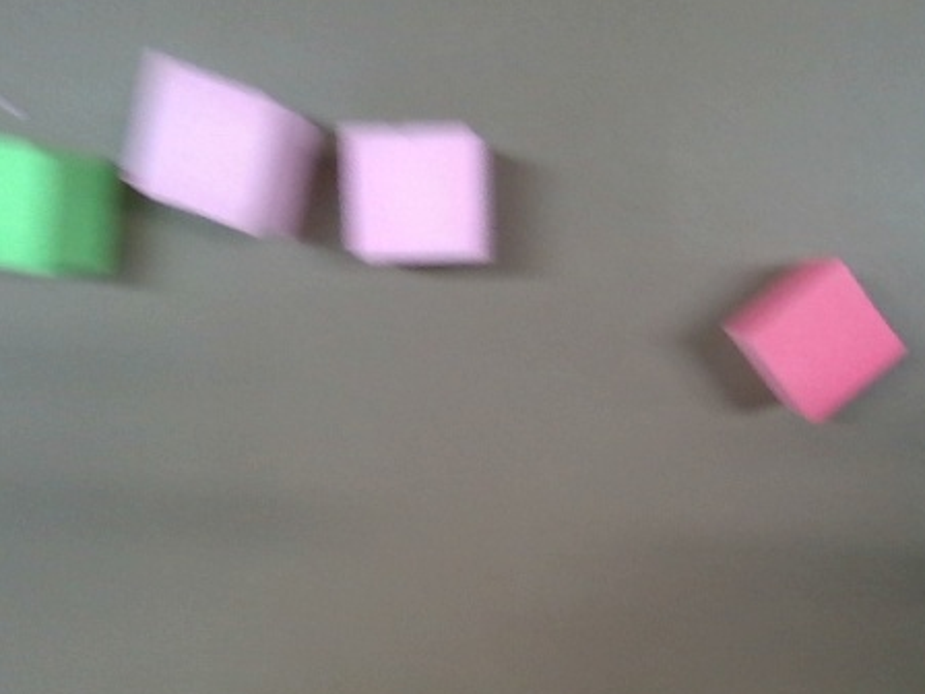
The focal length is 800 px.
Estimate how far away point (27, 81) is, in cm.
42.4
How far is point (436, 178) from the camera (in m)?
0.381
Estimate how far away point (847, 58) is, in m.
0.425
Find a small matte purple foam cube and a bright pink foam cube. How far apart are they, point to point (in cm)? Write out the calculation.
Small matte purple foam cube: pixel (416, 178), depth ≈ 38.1 cm
Bright pink foam cube: pixel (814, 333), depth ≈ 39.5 cm
Offset in the image plane ≈ 20.7 cm
Depth offset = 39.5 − 38.1 = 1.4 cm
Distance = √(offset in the image plane² + depth offset²) = √(20.7² + 1.4²) = 20.7 cm
